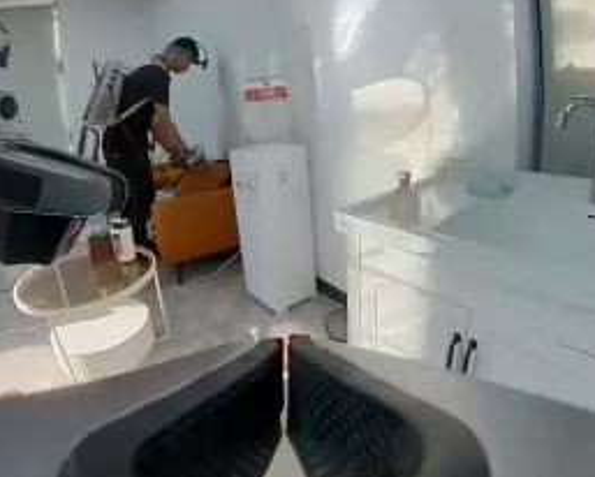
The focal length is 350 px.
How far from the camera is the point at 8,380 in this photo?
131.8 centimetres

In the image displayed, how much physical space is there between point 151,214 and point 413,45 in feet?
5.362

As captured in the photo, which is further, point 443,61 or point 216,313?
point 216,313

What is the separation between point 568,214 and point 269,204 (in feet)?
3.855

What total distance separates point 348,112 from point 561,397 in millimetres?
1176

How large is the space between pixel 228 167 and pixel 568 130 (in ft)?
6.333

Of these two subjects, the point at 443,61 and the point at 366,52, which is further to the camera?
the point at 366,52

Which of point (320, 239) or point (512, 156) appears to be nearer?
point (512, 156)

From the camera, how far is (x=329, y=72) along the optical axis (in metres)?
1.367

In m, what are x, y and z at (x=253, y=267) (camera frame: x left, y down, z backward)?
(0.229, 0.154, -1.848)

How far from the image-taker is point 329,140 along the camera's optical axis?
1495 millimetres

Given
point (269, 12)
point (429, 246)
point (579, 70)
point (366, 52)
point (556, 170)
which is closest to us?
point (429, 246)

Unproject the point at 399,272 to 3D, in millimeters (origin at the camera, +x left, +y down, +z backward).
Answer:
(-221, 77, -760)

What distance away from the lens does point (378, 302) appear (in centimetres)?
84.8

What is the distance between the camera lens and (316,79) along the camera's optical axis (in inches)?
56.93

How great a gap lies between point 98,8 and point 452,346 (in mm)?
4829

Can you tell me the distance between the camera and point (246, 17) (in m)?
1.756

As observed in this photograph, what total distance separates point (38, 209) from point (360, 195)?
1342 mm

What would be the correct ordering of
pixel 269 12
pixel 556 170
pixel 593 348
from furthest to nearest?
pixel 269 12
pixel 556 170
pixel 593 348

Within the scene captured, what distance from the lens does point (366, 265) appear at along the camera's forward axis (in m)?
0.842

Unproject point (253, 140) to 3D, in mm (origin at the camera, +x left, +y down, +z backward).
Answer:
(211, -464, -1610)

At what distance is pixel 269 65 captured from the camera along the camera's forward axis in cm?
146.2

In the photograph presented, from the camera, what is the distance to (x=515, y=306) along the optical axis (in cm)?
55.6
